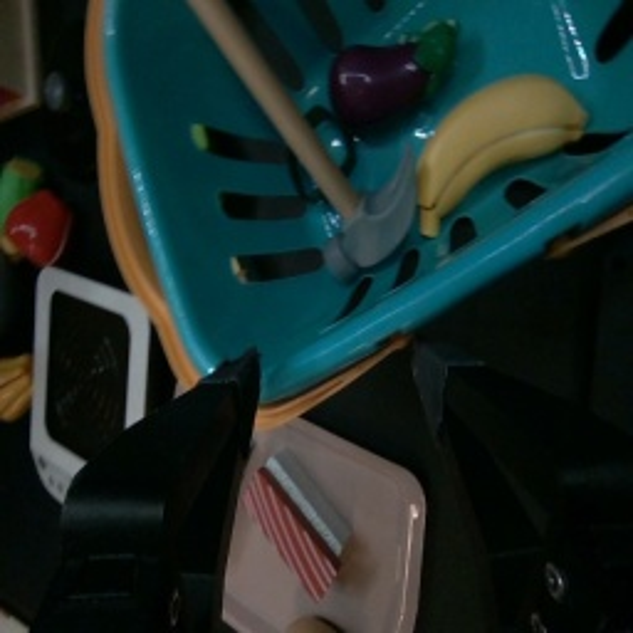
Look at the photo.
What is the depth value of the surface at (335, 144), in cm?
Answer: It's about 25.5 cm away.
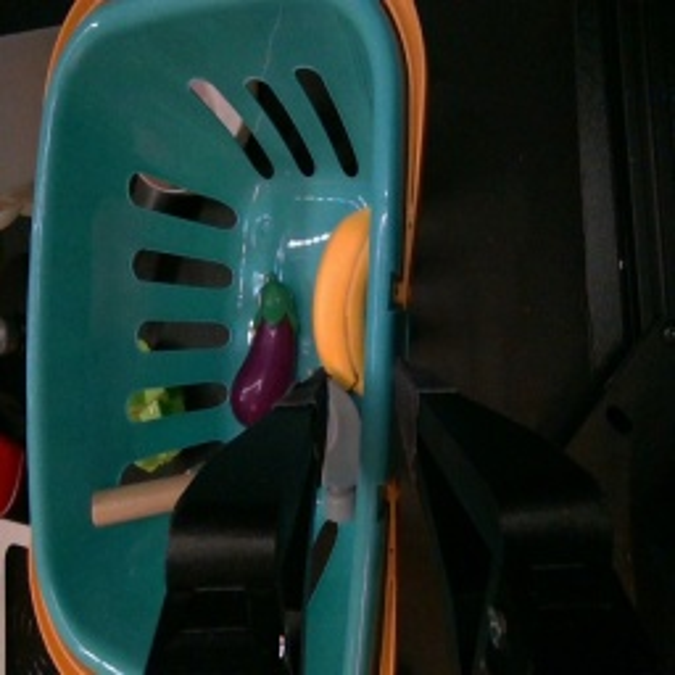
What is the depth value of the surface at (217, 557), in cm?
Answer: It's about 7.0 cm away.
